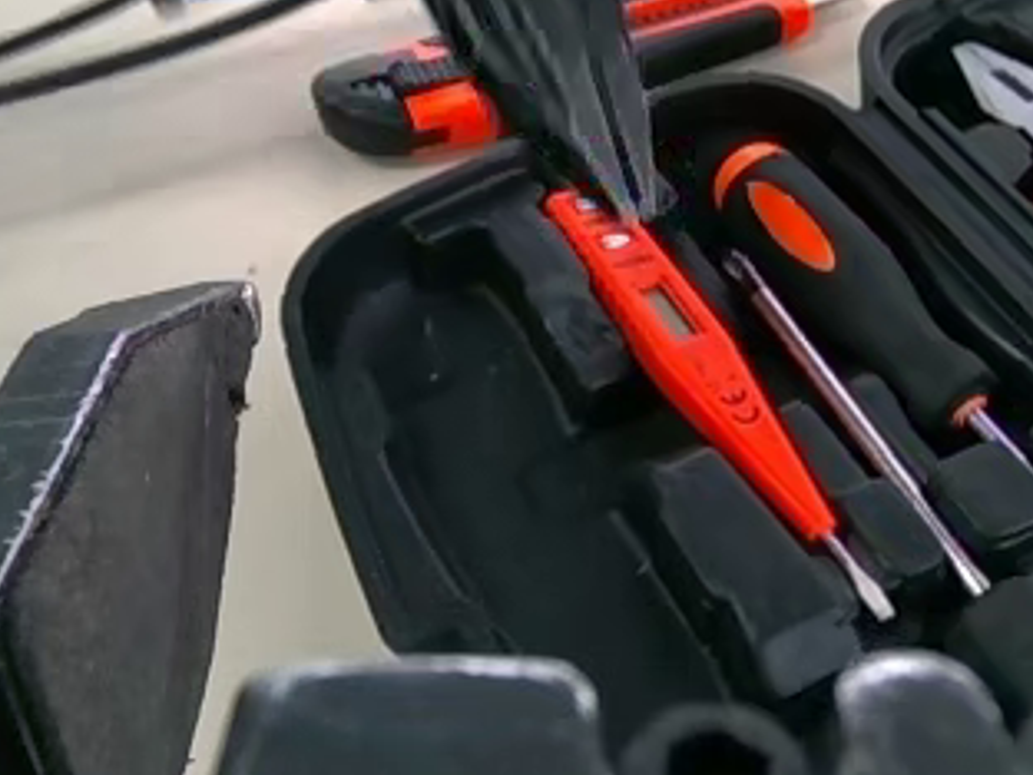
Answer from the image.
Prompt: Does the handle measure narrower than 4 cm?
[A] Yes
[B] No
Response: A

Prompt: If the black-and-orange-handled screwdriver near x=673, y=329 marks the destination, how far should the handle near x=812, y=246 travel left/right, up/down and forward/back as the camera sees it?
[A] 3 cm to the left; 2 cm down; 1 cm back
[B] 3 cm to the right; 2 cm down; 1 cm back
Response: A

